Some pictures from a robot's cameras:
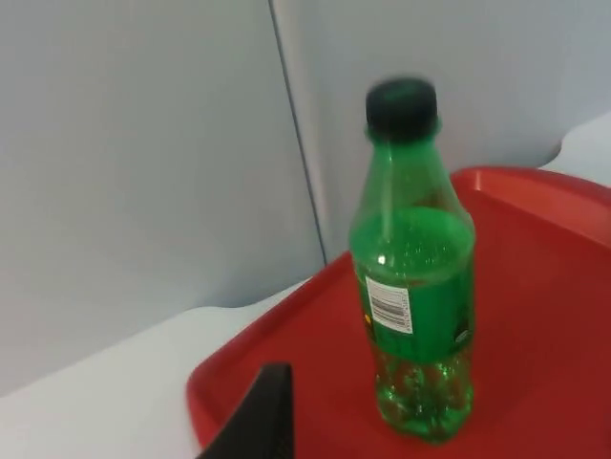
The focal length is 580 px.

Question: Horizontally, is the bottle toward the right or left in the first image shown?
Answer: right

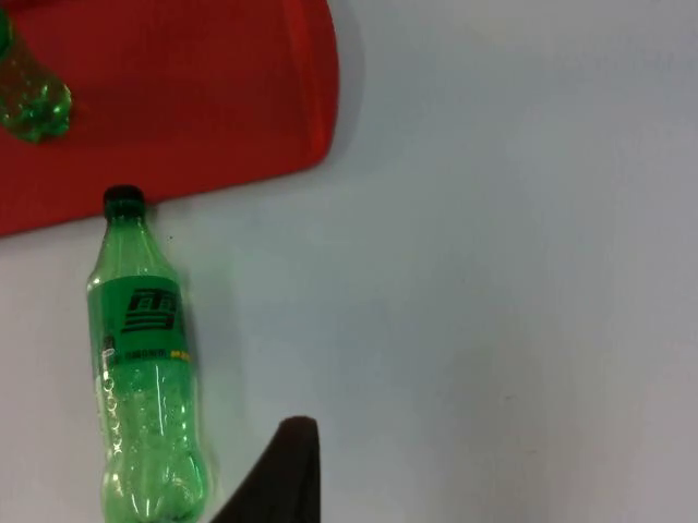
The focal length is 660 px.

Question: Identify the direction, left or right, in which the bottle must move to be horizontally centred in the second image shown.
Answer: right

